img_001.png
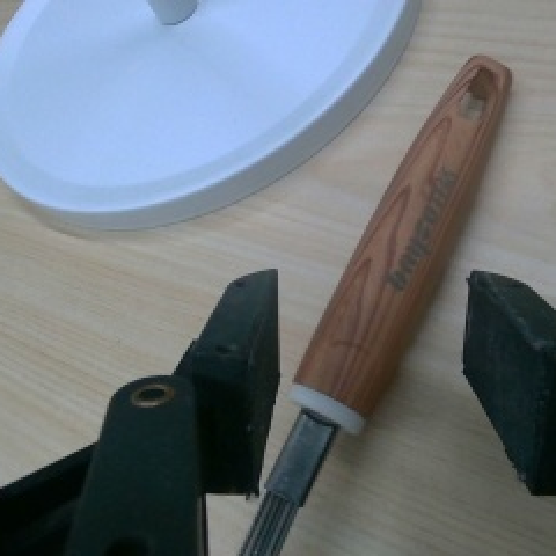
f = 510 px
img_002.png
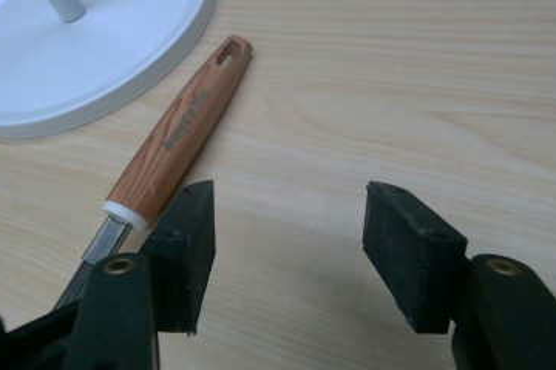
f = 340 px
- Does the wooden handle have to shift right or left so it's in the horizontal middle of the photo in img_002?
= right
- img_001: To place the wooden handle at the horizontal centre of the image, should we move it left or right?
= left
